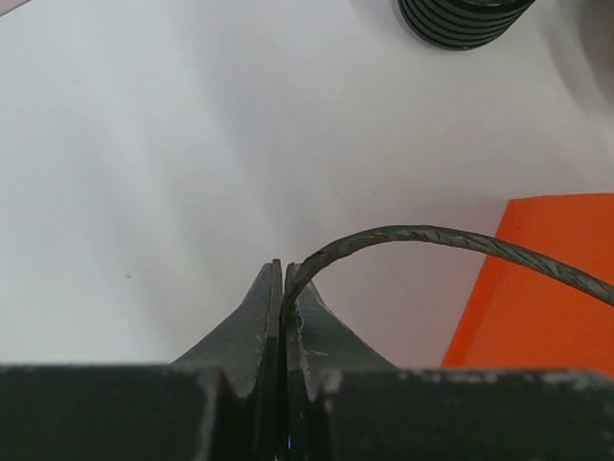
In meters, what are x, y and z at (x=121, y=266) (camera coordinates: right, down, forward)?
(-0.144, 0.028, 0.396)

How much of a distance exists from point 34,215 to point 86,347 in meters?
0.112

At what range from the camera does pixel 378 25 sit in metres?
0.384

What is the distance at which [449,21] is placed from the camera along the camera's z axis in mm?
336

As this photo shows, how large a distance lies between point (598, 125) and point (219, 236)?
29.1 cm

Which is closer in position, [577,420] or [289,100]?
[577,420]

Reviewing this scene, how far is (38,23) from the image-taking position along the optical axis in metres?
0.398

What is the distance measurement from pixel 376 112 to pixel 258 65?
9.7cm

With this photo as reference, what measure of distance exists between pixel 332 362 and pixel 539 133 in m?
0.355

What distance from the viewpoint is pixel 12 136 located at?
40.0 centimetres

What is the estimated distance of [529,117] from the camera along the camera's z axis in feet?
1.242

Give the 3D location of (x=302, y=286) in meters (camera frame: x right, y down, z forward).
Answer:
(-0.001, 0.013, 0.119)

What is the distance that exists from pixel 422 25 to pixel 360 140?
3.58 inches

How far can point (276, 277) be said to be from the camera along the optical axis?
0.431 ft

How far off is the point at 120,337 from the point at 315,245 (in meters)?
0.167

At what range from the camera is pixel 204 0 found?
39.1 centimetres

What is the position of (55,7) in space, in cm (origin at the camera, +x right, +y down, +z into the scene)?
(-20.2, -18.0, 39.7)

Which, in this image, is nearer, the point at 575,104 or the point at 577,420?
the point at 577,420

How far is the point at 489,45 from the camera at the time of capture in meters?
0.379

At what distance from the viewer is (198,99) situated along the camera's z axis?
392 mm
